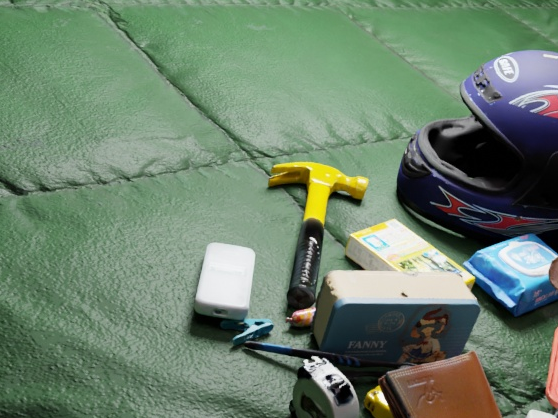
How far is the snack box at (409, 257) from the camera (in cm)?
111.2
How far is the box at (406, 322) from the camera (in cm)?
96.8
